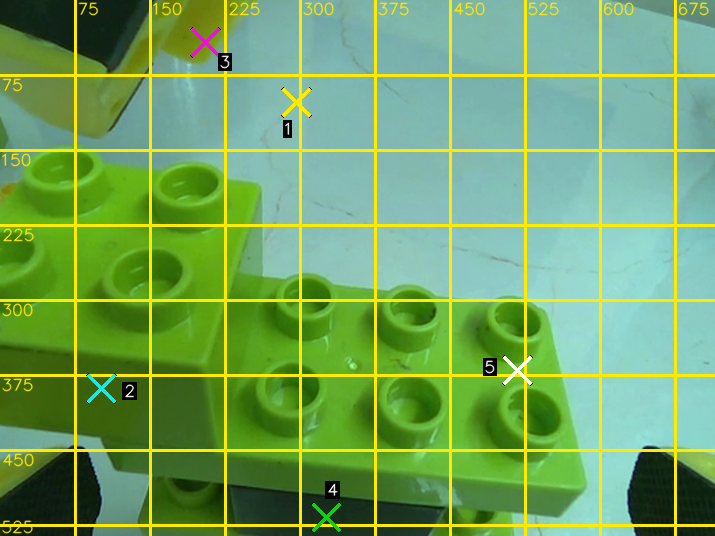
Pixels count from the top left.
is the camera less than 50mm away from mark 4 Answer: No.
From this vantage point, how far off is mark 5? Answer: 84mm.
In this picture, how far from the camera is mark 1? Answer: 337mm.
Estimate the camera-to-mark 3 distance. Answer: 164mm.
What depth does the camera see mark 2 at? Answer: 62mm.
